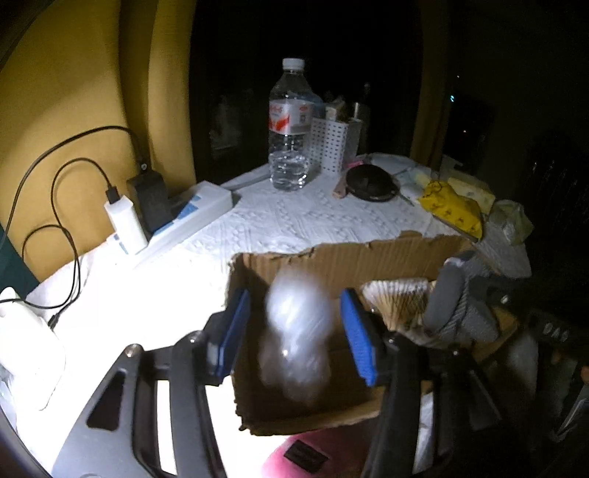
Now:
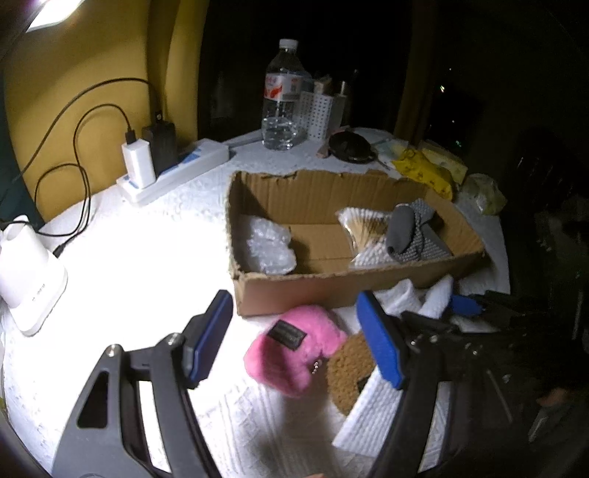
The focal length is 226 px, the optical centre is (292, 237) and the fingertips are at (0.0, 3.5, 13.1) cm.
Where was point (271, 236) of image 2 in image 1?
[285, 342]
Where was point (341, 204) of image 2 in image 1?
[367, 276]
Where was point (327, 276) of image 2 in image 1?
[357, 421]
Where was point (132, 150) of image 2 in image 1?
[114, 213]
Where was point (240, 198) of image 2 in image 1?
[244, 282]
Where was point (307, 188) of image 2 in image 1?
[328, 263]
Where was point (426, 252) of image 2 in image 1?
[468, 322]
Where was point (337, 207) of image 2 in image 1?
[362, 280]
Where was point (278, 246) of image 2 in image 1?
[296, 354]
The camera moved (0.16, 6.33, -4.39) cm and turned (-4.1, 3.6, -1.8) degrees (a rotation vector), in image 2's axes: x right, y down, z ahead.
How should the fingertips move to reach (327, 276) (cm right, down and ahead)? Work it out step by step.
Same point in image 1: (357, 421)
Lens distortion: too large to triangulate
Depth by eye ≈ 13.5 cm
Right of the camera = (x − centre x) × depth / focal length = (327 − 292) × 13.5 / 226 = 2.1 cm
Down from the camera = (y − centre y) × depth / focal length = (276 − 237) × 13.5 / 226 = 2.3 cm
Offset = (right, down, depth) − fingertips = (2.1, 2.3, 13.5) − (0.0, 3.5, 13.1) = (2.1, -1.2, 0.4) cm
Between the fingers? maybe
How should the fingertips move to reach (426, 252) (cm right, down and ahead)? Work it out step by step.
Same point in image 1: (468, 322)
Lens distortion: too large to triangulate
Depth by eye ≈ 20.8 cm
Right of the camera ≈ 14.2 cm
Down from the camera ≈ 1.5 cm
Offset = (right, down, depth) − fingertips = (14.2, 1.5, 20.8) − (0.0, 3.5, 13.1) = (14.2, -2.0, 7.7) cm
Between the fingers? no
